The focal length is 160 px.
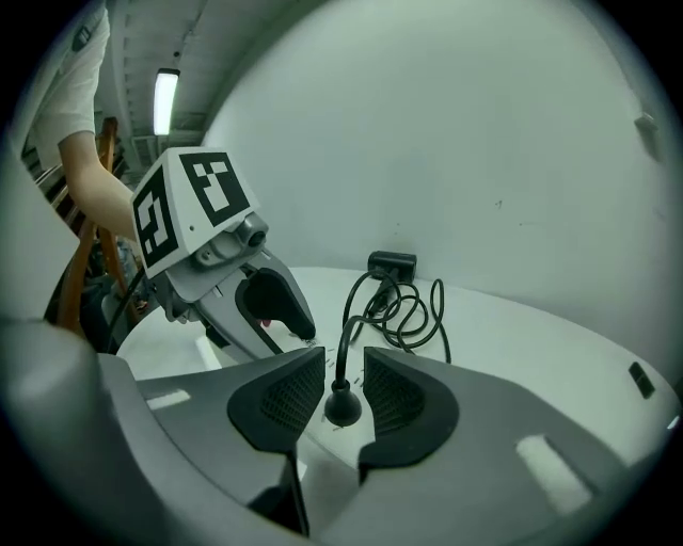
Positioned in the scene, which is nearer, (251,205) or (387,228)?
(251,205)

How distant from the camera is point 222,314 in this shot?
0.094 metres

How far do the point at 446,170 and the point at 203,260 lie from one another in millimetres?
454

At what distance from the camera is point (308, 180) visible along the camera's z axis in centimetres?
54.5

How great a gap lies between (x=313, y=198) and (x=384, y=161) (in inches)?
11.22

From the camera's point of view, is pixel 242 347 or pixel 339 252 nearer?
pixel 242 347

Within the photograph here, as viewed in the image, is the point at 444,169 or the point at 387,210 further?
the point at 387,210

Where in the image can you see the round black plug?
(343, 405)

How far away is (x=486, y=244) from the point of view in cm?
29.4

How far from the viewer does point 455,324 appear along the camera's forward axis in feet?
0.751

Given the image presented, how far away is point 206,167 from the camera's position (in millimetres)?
79

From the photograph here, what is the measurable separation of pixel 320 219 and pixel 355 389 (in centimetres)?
52.1

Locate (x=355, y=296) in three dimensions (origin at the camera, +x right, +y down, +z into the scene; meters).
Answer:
(0.026, 0.057, 0.330)

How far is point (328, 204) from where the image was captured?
20.58 inches

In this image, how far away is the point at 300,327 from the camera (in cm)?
17.3

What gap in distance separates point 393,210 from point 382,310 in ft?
0.902

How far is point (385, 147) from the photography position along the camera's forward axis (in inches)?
14.31

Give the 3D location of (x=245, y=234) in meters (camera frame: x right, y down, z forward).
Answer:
(-0.078, -0.029, 0.116)
